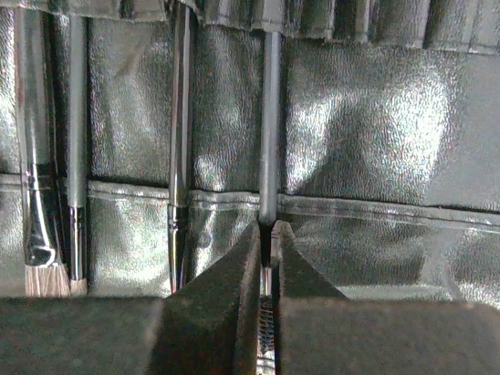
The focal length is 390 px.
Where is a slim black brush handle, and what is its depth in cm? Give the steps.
Location: (78, 28)
Opposite edges: (76, 279), (78, 16)
Span in the image = sqrt((78 - 76)**2 + (279 - 16)**2) = 263 px
Real span ~ 9.5 cm
Distance from the camera = focal length * real span / span in the image = 390 * 9.5 / 263 = 14.1 cm
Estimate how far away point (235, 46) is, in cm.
12.8
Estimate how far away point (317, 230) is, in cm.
14.2
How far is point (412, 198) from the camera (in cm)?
13.7
